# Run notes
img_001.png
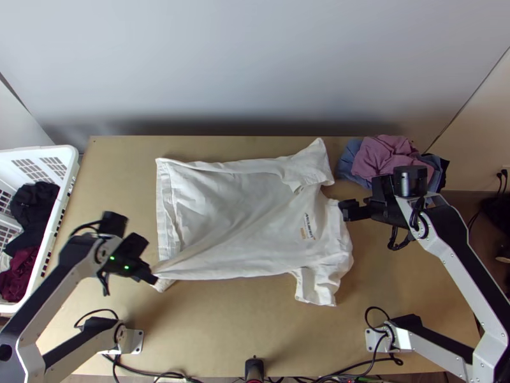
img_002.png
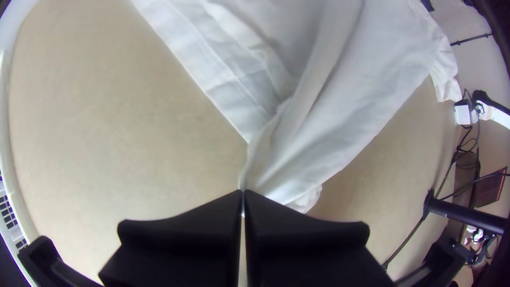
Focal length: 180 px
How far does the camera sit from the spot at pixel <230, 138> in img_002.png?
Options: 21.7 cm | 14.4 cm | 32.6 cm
14.4 cm
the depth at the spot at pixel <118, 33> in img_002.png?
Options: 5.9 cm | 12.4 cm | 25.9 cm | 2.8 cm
12.4 cm
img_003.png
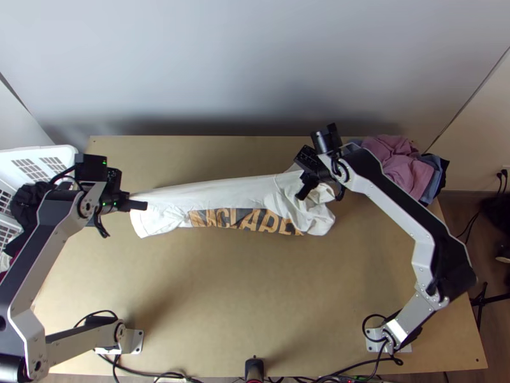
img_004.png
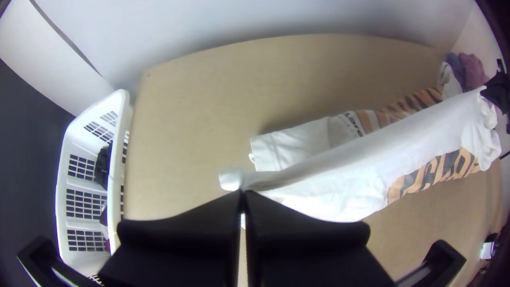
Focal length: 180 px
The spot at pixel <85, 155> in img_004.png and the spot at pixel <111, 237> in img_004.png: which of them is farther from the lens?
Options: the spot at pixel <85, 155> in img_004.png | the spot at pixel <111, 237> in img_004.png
the spot at pixel <85, 155> in img_004.png
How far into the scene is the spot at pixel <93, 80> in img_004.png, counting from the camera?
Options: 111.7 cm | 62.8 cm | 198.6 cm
62.8 cm
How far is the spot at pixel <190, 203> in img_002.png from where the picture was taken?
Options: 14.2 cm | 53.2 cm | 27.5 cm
14.2 cm
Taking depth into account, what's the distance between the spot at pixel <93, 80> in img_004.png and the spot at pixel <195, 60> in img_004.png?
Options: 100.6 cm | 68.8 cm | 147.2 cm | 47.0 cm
68.8 cm
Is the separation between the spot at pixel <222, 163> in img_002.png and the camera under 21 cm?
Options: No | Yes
Yes
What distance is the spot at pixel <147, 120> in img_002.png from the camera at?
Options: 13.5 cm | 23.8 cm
13.5 cm
